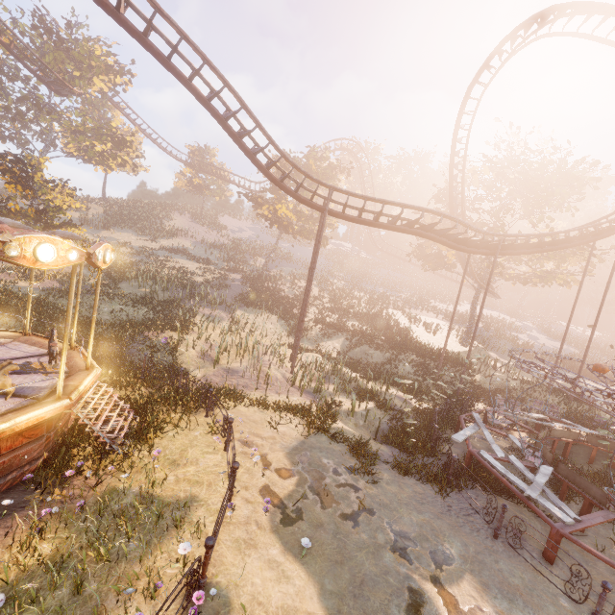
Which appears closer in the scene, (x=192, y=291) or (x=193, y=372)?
(x=193, y=372)

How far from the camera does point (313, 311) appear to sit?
30766mm

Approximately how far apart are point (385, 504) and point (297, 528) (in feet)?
8.86

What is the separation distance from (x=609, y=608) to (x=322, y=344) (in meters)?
18.4

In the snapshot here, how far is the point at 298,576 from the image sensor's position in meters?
5.77

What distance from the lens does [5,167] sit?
18016mm

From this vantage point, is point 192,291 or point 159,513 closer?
point 159,513

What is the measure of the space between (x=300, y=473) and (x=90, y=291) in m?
18.7

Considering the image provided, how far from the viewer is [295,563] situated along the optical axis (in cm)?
600

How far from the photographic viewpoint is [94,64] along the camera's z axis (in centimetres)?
2948

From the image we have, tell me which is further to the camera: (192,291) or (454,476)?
(192,291)

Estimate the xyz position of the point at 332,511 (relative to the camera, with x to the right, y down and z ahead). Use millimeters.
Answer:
(602, 5014, 7551)

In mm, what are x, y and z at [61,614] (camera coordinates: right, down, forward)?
(-3576, 4454, 4461)

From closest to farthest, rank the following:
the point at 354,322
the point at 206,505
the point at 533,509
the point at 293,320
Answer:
the point at 206,505, the point at 533,509, the point at 293,320, the point at 354,322

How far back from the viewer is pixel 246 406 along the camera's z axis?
11805 millimetres

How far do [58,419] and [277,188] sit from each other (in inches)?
1339

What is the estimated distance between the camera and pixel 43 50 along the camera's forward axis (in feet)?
90.3

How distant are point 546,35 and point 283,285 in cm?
2854

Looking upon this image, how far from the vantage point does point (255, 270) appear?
3894 centimetres

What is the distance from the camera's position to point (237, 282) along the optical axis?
32.8 meters

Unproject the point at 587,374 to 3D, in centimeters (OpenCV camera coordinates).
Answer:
(2909, 694, 3194)

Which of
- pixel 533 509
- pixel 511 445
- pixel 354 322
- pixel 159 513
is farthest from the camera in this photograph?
pixel 354 322

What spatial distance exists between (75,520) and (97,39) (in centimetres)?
4627
